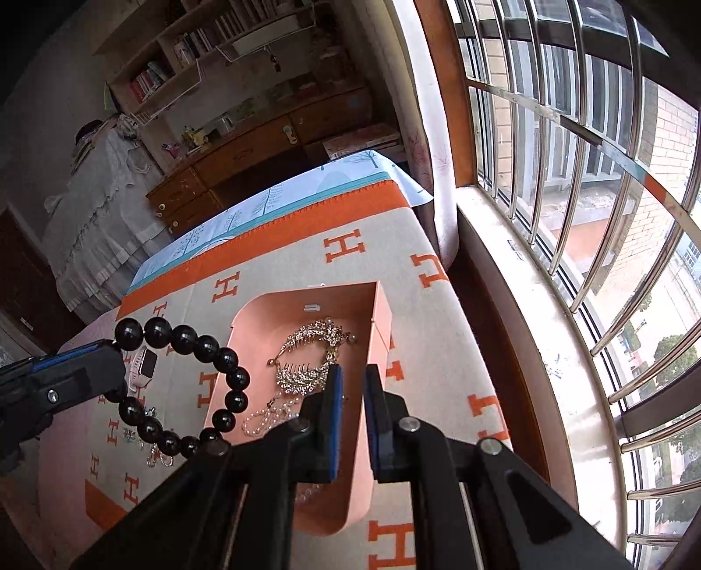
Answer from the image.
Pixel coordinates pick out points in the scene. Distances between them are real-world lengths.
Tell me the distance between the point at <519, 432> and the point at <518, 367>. Roughly 7.7 in.
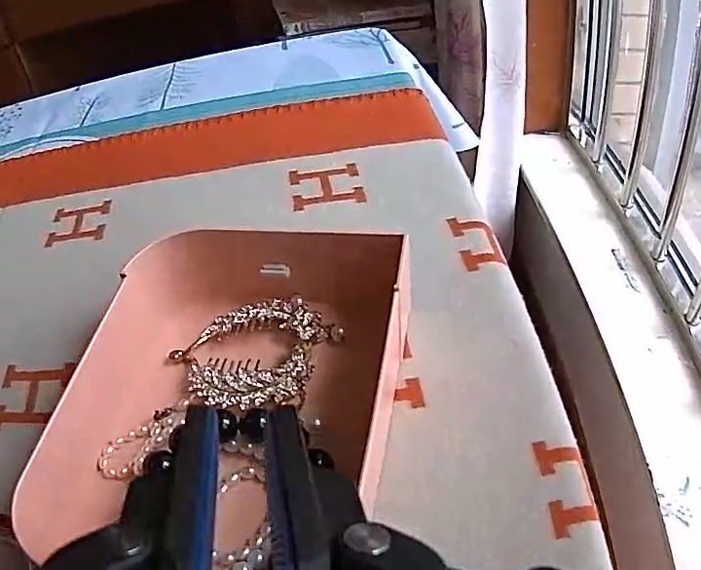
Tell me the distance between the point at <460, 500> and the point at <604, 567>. Roughly 2.7 in.
